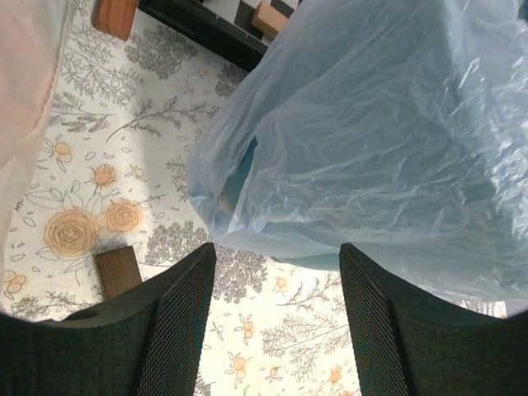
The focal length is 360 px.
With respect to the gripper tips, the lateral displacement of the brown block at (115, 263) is 0.137 m left.
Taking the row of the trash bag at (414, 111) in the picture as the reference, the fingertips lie below it.
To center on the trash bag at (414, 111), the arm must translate right.
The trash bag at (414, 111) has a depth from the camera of 0.144 m.
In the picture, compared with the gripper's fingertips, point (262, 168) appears higher.
